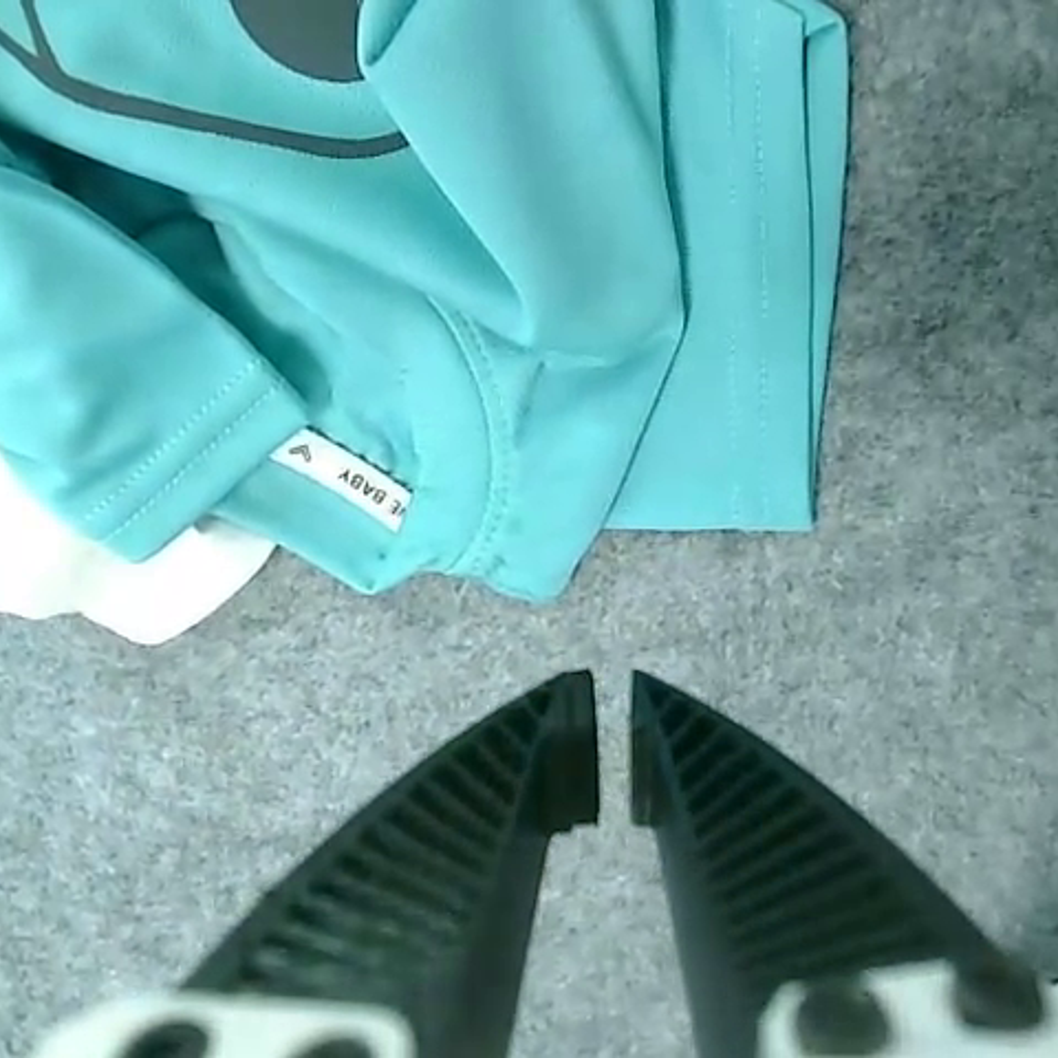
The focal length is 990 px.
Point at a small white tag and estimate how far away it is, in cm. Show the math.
Position in the image: (307, 452)
Edges: (285, 440), (407, 512)
Size in the image = √((407 - 285)² + (512 - 440)²) = 142 px
Physical size ≈ 3.2 cm
Depth = focal length × physical size / size in the image = 990 × 3.2 / 142 = 22.3 cm
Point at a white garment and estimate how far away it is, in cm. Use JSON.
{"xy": [23, 563], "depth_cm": 22.4}
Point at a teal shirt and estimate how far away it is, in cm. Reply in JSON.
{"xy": [508, 247], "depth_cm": 19.3}
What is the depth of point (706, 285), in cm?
21.9
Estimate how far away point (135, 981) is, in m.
0.285
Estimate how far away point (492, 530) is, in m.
0.230
